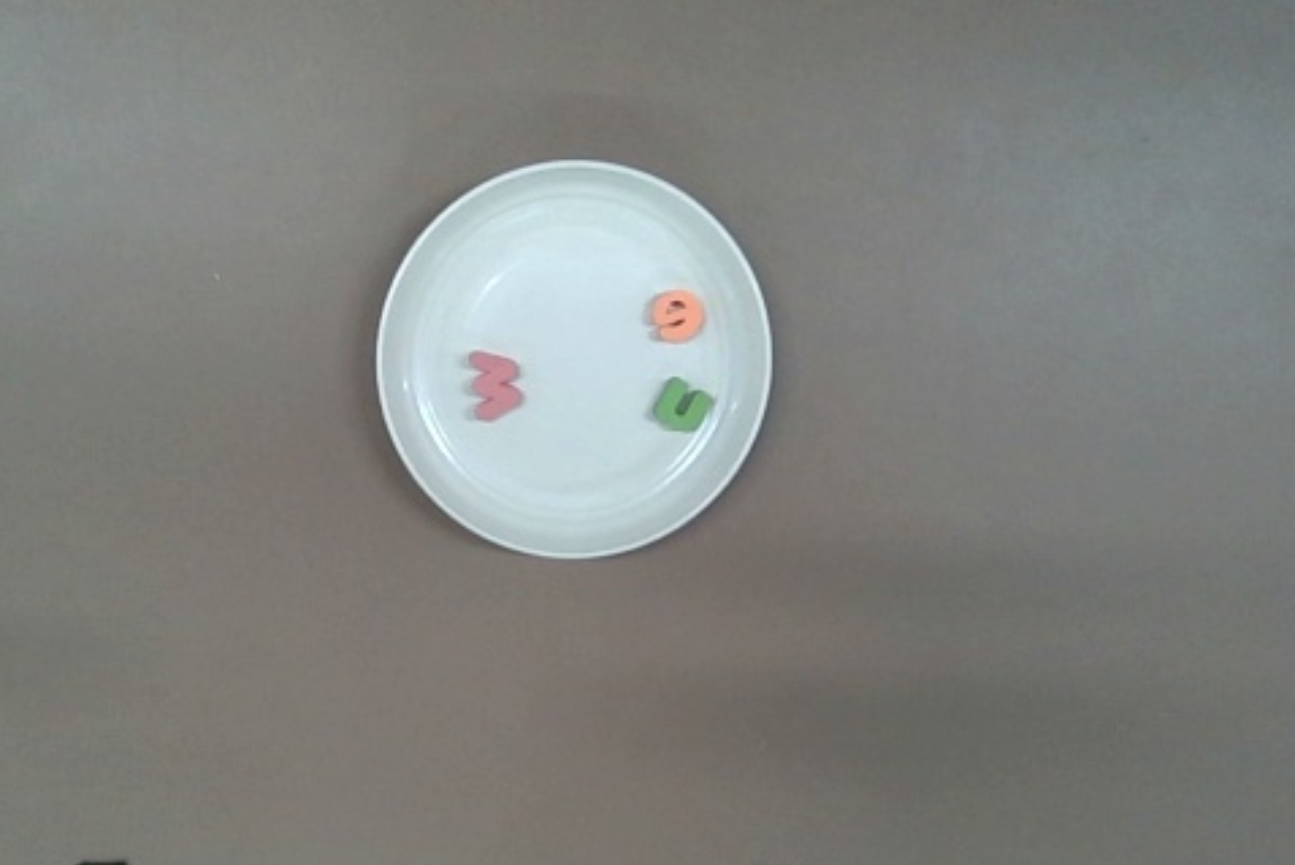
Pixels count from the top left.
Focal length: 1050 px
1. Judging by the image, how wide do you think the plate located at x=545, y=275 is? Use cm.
Maybe 19.8cm.
